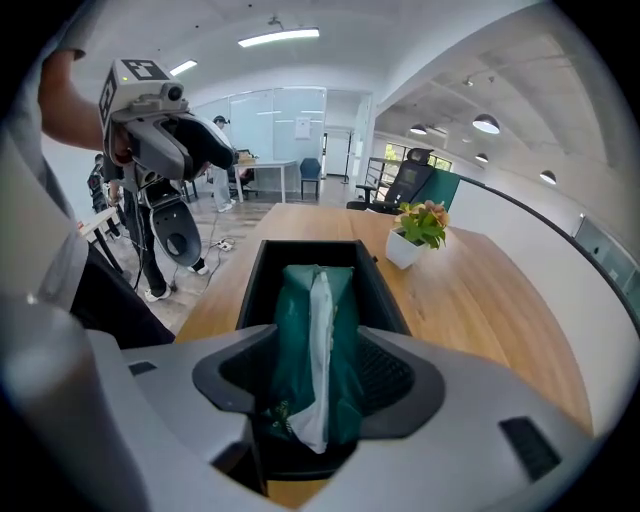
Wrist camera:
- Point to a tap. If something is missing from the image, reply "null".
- null
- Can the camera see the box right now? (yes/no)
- yes
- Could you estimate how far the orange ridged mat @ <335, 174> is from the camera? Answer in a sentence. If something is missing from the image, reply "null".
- null
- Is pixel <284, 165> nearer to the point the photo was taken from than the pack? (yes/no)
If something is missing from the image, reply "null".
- no
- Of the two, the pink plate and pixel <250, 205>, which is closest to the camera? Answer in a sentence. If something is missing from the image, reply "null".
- null
